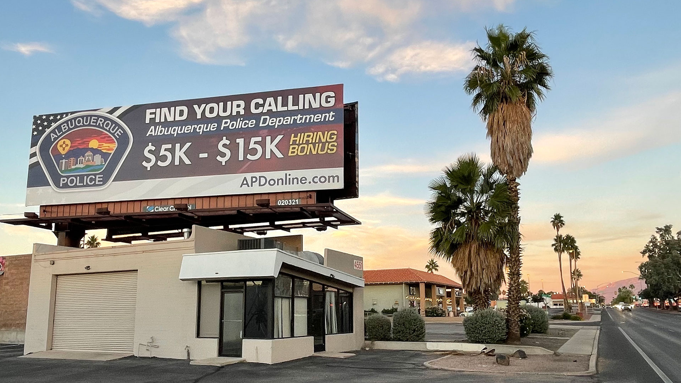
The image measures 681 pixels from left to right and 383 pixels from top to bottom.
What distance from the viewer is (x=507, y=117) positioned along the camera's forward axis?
941 inches

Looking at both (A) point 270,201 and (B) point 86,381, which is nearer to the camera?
(B) point 86,381

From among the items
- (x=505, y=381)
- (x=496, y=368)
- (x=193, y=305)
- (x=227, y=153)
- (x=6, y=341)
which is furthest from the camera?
(x=6, y=341)

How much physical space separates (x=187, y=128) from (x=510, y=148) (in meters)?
13.8

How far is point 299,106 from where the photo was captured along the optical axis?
22969 mm

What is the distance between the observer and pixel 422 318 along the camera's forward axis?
25.5m

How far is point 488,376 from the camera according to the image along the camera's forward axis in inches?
577

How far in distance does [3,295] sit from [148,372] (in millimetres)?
17048

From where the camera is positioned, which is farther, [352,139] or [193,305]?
[352,139]

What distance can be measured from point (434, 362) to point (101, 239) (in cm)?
1821

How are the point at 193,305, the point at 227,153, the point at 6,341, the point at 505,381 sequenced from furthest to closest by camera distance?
1. the point at 6,341
2. the point at 227,153
3. the point at 193,305
4. the point at 505,381

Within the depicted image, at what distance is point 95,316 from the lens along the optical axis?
21438mm

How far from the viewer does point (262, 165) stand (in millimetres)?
22484

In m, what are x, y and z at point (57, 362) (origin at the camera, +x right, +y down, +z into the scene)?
(-9.44, 5.72, 18.45)

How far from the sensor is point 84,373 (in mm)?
15656

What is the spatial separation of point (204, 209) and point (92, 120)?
24.0 ft

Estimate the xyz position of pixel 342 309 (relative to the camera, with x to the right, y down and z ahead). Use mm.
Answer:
(68, 5048, 23594)

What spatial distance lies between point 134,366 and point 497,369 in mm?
10895

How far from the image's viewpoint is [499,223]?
23000 mm

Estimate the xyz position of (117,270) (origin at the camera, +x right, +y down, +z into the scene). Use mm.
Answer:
(-8503, 3029, 21125)

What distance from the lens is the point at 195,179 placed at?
75.3 ft

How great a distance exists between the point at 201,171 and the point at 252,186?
7.87ft

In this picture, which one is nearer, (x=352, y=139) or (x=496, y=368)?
(x=496, y=368)
